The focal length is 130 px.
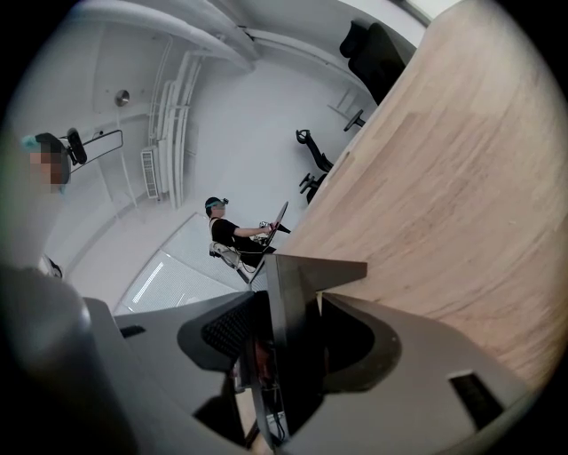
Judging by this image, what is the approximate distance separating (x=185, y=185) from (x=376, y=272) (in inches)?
128.46

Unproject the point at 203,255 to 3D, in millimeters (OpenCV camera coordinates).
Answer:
(-1401, 482, 2052)

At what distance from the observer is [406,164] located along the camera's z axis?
120 mm

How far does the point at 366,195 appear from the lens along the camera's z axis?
18.0 centimetres

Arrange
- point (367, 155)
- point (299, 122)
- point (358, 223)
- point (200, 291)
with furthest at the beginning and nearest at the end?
point (200, 291) > point (299, 122) > point (367, 155) > point (358, 223)

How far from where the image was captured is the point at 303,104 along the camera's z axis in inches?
51.97

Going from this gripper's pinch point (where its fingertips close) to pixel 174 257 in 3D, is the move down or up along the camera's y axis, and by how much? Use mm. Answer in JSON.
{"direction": "down", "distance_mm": 434}

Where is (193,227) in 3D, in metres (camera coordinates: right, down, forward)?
(-1.737, 0.016, 2.244)

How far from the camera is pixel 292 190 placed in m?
2.061

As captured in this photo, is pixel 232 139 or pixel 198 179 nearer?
pixel 232 139

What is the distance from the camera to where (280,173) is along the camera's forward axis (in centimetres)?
193.7

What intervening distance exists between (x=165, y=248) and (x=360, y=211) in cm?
266.8

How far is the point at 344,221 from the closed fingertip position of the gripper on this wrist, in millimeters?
159

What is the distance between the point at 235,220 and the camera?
2.642 meters

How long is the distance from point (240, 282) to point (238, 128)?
2.382 m

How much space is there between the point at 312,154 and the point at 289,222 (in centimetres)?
124.1

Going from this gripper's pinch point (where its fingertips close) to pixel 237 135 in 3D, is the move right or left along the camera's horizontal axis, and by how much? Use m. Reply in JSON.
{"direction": "left", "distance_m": 0.708}

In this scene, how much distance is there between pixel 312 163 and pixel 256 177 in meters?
0.884

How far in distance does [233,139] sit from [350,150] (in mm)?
2019

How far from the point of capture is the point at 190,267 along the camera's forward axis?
5.992 ft

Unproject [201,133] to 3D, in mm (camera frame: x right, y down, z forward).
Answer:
(-1367, -1513, 1711)

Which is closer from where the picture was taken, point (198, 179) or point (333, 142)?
point (333, 142)

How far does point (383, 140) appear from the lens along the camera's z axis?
181 millimetres

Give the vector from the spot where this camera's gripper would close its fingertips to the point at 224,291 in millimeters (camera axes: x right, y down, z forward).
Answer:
(-947, 943, 1770)

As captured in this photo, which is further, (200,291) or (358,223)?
(200,291)

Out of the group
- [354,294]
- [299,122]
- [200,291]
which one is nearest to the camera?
[354,294]

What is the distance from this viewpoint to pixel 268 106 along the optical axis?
4.578ft
